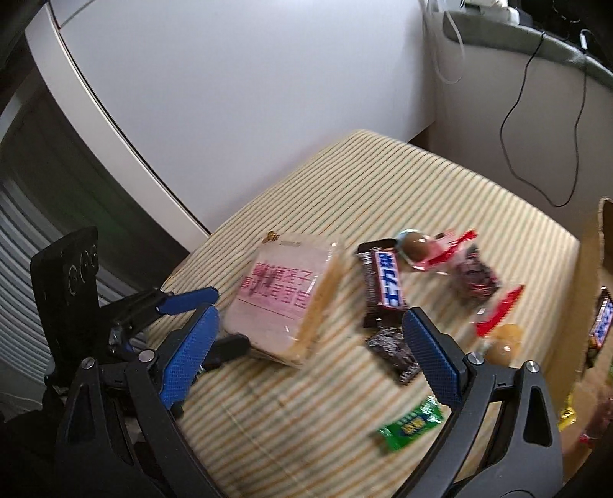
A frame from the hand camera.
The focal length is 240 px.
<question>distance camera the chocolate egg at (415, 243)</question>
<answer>Close to 0.194 m.</answer>
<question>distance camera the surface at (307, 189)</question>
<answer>Close to 0.303 m.</answer>
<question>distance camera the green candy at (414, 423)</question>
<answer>Close to 0.117 m.</answer>
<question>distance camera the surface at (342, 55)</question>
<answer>Close to 0.292 m.</answer>
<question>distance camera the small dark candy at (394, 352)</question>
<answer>Close to 0.156 m.</answer>
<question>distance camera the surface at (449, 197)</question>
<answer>Close to 0.225 m.</answer>
